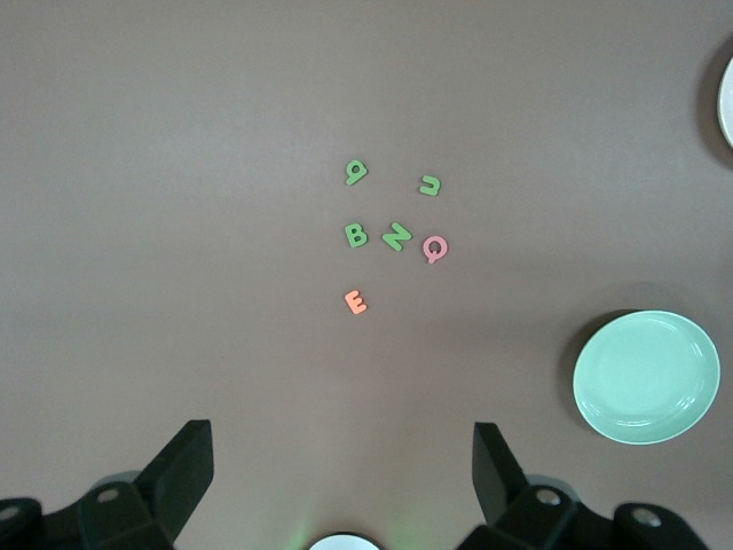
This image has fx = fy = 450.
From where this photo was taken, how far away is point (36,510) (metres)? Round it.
0.10 metres
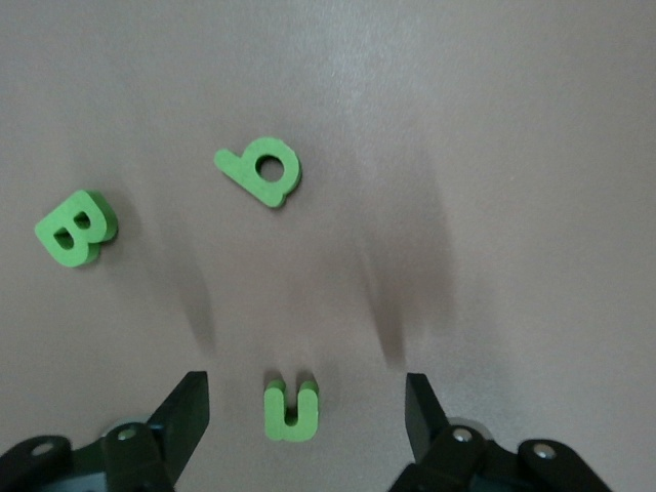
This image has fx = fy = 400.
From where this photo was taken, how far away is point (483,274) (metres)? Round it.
0.16 metres
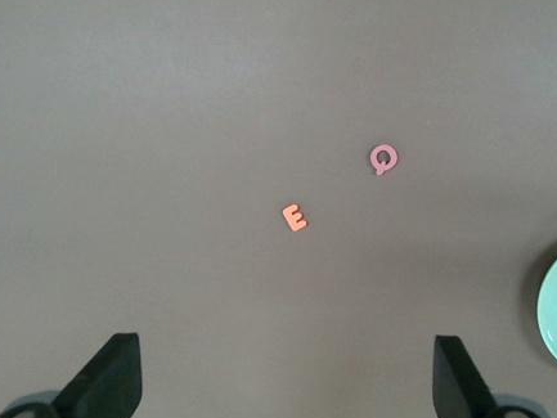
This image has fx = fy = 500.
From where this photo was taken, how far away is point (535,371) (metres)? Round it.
0.65 metres
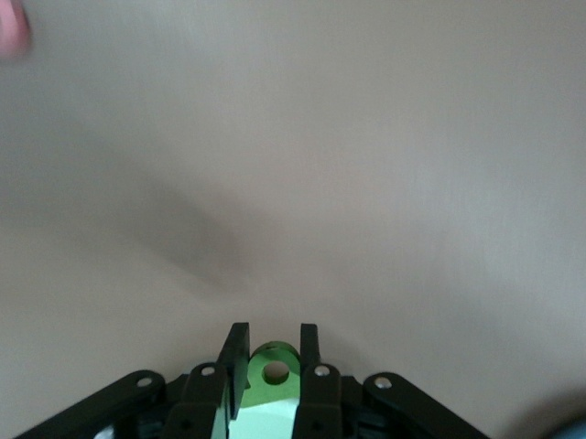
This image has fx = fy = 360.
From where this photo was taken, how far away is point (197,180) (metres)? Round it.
0.22 metres
